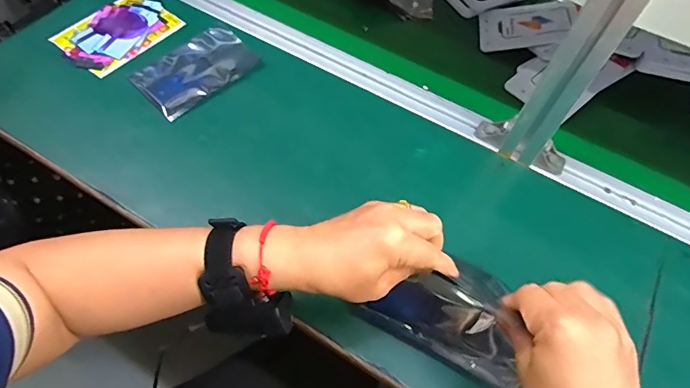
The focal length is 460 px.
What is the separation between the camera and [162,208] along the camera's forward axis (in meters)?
0.47

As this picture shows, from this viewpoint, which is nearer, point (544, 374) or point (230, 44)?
point (544, 374)

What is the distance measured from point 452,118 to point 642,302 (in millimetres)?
282

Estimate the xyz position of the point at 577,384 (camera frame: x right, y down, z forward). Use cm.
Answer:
(14.2, 11.7, 28.4)

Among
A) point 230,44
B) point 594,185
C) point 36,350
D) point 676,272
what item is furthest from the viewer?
point 230,44

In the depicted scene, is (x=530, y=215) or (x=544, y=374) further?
(x=530, y=215)

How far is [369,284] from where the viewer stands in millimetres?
331

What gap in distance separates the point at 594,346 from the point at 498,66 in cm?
44.2

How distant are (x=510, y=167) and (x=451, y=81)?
0.17 meters

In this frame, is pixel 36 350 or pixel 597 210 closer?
pixel 36 350

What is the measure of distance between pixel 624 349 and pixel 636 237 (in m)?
0.24

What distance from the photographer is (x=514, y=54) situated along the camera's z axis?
0.64 meters

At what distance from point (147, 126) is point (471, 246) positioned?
387 millimetres

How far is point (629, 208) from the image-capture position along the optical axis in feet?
1.71

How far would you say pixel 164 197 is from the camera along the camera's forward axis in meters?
0.47

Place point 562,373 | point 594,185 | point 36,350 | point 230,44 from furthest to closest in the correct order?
1. point 230,44
2. point 594,185
3. point 36,350
4. point 562,373

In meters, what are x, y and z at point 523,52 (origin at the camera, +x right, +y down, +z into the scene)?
(0.241, -0.192, 0.632)

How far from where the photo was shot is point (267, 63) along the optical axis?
1.928 feet

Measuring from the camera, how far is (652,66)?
23.60 inches

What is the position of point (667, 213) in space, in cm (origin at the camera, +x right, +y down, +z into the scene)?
(36.2, 2.2, 52.7)

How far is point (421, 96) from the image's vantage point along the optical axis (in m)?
0.59

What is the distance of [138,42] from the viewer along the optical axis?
1.921 ft

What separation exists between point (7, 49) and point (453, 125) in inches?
22.47
